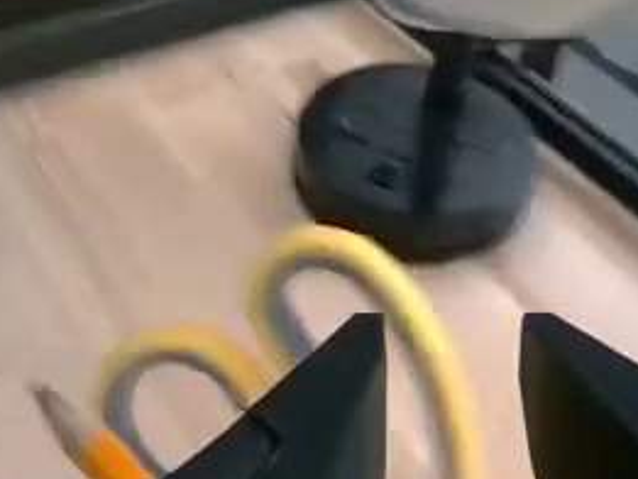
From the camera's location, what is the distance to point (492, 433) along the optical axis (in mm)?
309

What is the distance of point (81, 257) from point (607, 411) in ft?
1.039

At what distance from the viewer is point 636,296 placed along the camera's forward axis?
35.9 centimetres

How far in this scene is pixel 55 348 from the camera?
1.077ft

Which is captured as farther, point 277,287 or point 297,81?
point 297,81

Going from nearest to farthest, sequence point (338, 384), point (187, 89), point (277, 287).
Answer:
point (338, 384) < point (277, 287) < point (187, 89)

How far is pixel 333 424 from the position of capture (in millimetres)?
72

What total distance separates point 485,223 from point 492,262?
0.019 metres

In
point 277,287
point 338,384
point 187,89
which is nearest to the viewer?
point 338,384

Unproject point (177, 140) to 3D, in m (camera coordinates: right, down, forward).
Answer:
(-0.073, -0.052, 0.419)

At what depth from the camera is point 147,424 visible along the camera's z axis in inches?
12.08

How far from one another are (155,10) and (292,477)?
0.449 meters

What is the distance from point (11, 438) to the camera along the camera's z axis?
300mm

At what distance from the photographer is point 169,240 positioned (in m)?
0.370

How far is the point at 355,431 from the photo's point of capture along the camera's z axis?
7.3 cm

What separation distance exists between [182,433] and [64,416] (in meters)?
0.042

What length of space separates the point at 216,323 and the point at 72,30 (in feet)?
0.706

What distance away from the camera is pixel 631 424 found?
0.070 metres

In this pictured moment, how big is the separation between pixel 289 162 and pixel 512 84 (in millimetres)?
139

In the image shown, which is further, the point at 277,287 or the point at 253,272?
the point at 253,272

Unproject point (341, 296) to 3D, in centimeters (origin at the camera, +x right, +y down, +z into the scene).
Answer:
(1.1, 2.5, 35.2)

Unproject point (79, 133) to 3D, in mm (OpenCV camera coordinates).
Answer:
(-122, -55, 418)

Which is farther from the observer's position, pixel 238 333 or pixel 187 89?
pixel 187 89
